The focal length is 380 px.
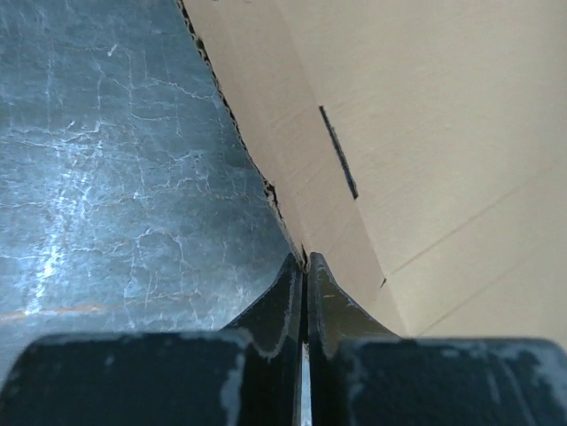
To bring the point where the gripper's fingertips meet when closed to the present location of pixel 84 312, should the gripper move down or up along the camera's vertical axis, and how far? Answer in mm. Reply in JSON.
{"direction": "down", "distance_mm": 34}

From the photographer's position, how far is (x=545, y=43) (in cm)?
27.8

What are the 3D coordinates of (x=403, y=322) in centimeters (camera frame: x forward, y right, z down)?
(27.5, 8.9, 8.1)

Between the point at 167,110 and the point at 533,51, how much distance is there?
0.269 meters

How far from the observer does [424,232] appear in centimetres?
27.0

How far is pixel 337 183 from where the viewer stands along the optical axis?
24.1 cm

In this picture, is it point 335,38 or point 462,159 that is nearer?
point 335,38

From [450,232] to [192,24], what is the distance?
0.219 metres

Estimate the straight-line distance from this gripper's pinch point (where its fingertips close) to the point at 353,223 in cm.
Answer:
10.8

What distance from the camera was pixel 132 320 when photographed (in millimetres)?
217

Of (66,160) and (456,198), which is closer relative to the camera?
(66,160)

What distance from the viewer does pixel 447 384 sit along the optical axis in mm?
30

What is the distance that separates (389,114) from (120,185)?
0.547 feet

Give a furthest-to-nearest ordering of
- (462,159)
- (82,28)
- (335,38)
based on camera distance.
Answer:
1. (462,159)
2. (335,38)
3. (82,28)

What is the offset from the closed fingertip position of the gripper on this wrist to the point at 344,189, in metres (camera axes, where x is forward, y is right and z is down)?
(0.095, 0.030, -0.034)

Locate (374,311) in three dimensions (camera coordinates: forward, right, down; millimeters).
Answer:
(265, 64, 69)

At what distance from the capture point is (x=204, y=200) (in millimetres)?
218

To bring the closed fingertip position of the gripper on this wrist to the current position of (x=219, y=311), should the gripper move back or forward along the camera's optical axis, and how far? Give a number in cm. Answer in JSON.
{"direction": "forward", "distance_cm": 8.1}

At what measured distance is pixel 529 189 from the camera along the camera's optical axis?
0.975ft

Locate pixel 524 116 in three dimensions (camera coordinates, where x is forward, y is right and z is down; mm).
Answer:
(283, 188, -75)

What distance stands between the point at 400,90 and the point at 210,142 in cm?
12.8

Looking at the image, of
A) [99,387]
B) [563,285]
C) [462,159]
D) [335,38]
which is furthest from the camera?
[563,285]

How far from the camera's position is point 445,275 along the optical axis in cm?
28.2

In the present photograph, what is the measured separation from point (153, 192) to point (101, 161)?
0.095ft

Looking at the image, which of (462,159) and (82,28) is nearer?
(82,28)

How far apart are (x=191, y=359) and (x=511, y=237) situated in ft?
1.079

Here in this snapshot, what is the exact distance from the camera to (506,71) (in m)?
0.271
